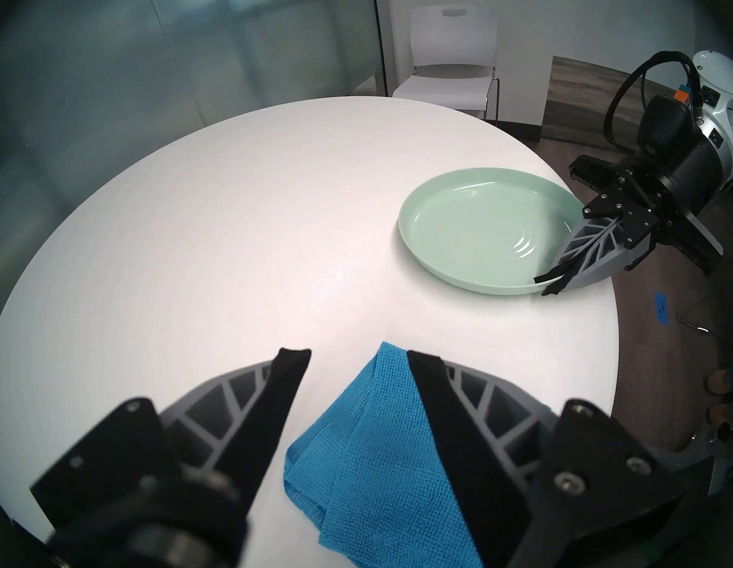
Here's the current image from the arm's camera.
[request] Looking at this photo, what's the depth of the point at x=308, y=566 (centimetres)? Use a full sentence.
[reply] Measured from the camera, the point at x=308, y=566 is 15 centimetres away.
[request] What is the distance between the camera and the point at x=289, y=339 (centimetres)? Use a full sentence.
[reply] The point at x=289, y=339 appears at a camera distance of 26 centimetres.
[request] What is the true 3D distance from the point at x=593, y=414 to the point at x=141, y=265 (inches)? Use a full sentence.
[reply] The estimated distance from the point at x=141, y=265 to the point at x=593, y=414 is 18 inches.
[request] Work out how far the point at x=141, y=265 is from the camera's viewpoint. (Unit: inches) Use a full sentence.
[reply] The point at x=141, y=265 appears at a camera distance of 14 inches.
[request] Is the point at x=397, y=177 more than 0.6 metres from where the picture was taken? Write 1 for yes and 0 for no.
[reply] 0
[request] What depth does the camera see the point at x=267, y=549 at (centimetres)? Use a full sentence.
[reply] Relative to the camera, the point at x=267, y=549 sits at a depth of 16 centimetres.
